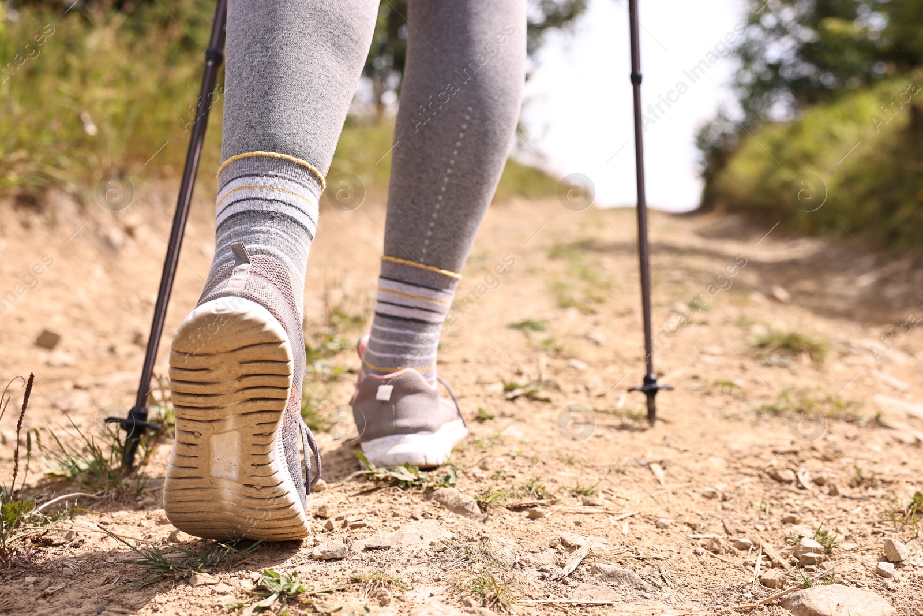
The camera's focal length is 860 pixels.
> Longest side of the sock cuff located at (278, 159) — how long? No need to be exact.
0.08 m
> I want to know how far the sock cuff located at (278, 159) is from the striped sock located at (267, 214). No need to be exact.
0.05 m
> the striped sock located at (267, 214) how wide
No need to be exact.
0.08 m
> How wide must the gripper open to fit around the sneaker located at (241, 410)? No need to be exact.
0.10 m
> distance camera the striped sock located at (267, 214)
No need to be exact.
0.70 m
